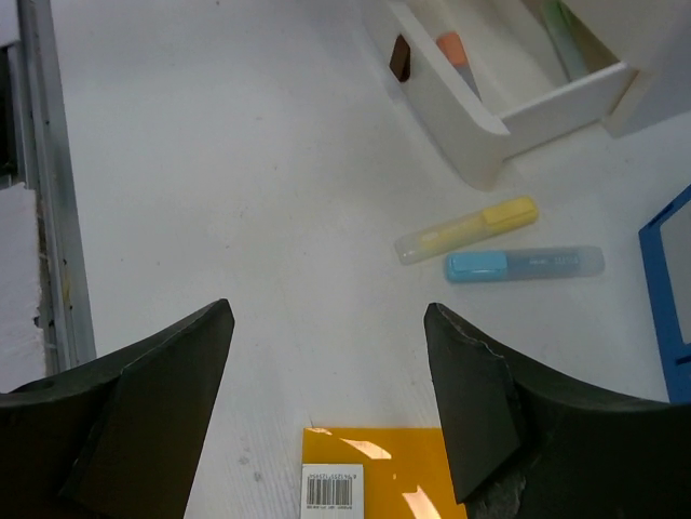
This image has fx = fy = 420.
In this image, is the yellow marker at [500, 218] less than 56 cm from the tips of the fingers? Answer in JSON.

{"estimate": true}

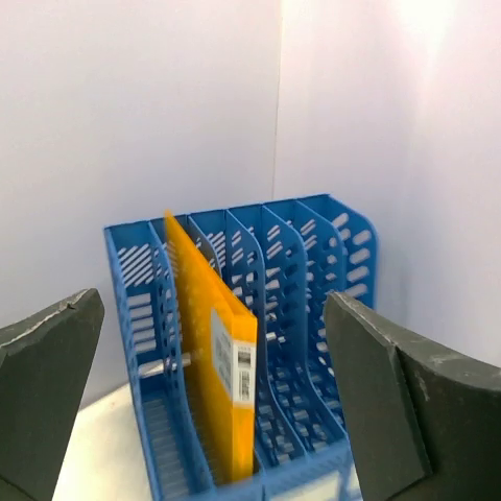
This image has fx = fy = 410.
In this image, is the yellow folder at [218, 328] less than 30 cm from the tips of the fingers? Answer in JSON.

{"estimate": true}

